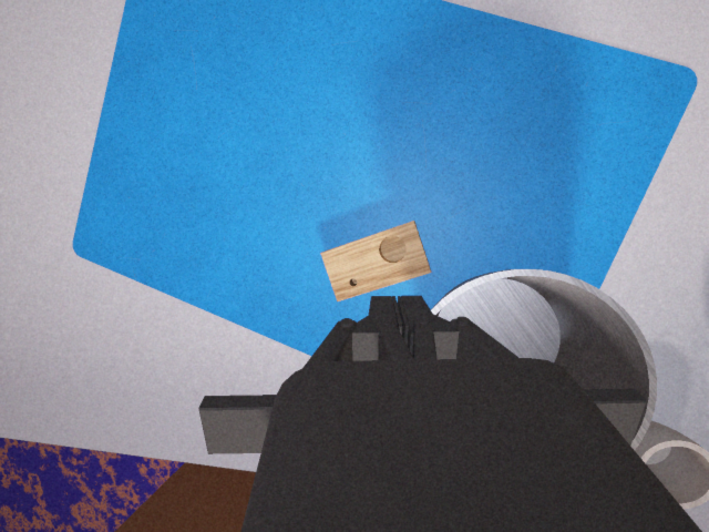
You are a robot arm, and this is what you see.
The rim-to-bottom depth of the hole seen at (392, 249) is 1.2 centimeters.
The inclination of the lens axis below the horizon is 77°.
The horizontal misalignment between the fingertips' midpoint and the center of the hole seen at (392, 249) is 2.4 centimeters.
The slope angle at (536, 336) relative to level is 0°.
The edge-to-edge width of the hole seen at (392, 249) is 2.1 centimeters.
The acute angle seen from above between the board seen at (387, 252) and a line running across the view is 19°.
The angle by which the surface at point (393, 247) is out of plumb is 90°.
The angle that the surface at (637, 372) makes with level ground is 83°.
